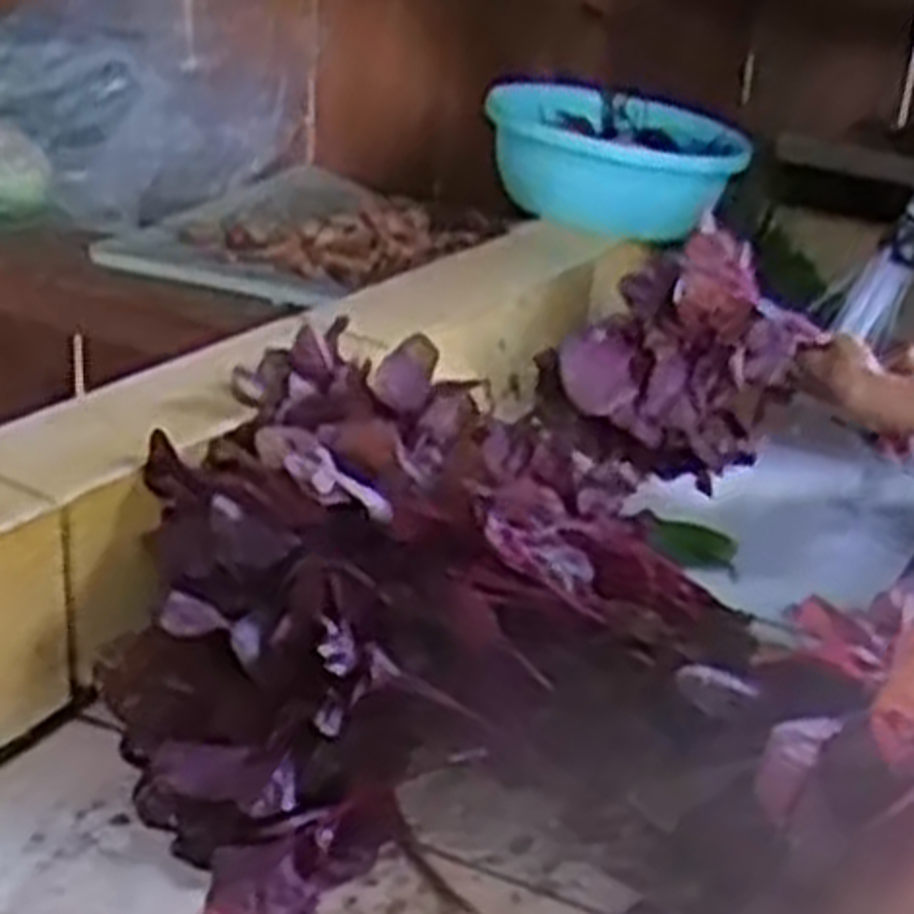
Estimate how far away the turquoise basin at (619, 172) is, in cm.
166.1
